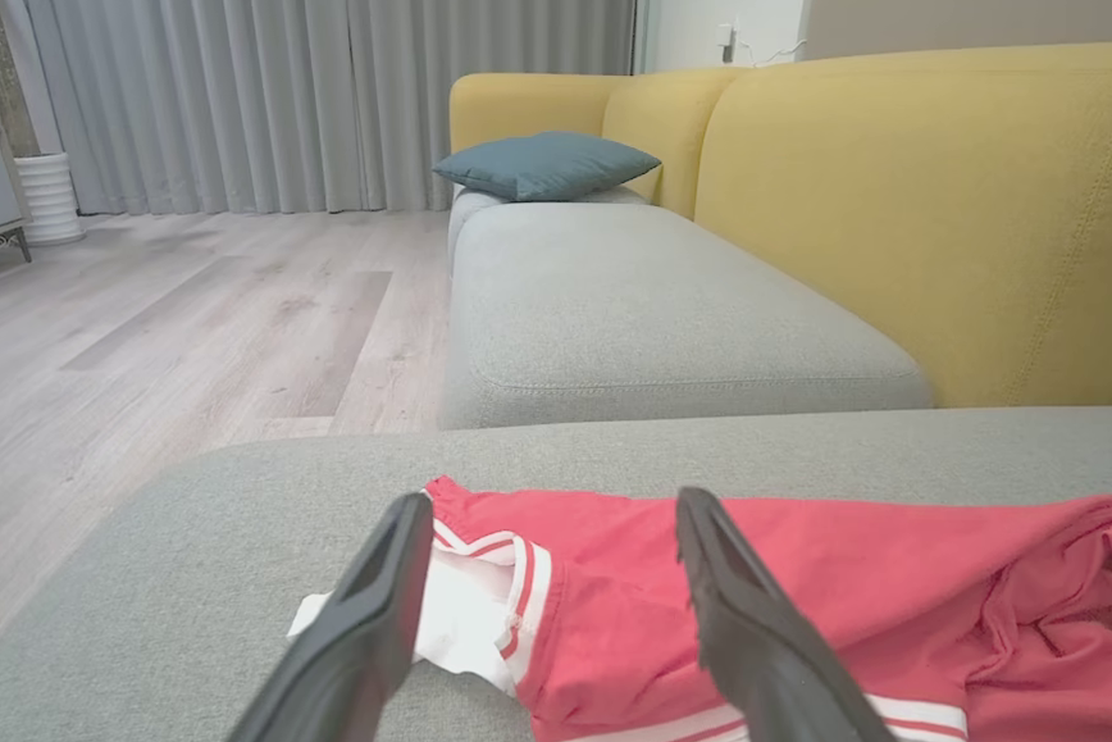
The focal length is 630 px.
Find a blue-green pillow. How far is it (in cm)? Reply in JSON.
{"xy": [547, 167], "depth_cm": 163.8}
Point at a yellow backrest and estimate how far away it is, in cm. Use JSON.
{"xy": [1038, 201], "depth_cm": 62.4}
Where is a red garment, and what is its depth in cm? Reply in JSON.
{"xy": [1060, 622], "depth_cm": 27.4}
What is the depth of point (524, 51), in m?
3.27
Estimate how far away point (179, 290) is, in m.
2.12
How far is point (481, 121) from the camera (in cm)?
263.4
